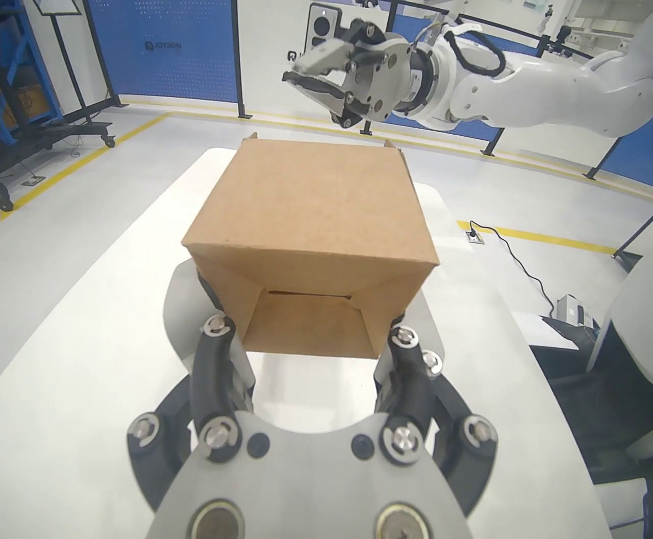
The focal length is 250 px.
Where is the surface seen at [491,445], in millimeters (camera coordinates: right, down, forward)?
(50, 48, 64)

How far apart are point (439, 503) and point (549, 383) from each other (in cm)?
80.2

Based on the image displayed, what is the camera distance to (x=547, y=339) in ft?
2.014

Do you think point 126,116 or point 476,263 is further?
point 126,116

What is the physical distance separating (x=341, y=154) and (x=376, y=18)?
9.857 ft

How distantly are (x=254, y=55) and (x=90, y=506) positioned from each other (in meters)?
3.237

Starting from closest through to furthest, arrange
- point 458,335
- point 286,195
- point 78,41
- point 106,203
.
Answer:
point 286,195 < point 458,335 < point 106,203 < point 78,41

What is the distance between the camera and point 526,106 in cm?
27.7

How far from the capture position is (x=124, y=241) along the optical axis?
348 mm

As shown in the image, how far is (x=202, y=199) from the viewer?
448 millimetres

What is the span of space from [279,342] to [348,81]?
235 millimetres

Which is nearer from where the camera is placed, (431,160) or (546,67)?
(546,67)

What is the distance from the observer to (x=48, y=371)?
0.702 feet

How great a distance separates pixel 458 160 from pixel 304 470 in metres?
3.172

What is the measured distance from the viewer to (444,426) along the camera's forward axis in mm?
75

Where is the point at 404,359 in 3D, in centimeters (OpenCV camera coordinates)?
(3.1, 2.9, 8.2)

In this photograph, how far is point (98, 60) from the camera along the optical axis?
237.9 cm

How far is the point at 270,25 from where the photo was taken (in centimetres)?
214.0

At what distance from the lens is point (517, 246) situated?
156.0 cm

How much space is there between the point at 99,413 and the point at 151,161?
2187mm

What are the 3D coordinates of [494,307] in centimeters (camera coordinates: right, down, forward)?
(27.5, 5.0, 35.8)

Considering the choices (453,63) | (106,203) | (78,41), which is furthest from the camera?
(78,41)

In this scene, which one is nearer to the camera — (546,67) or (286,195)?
(286,195)
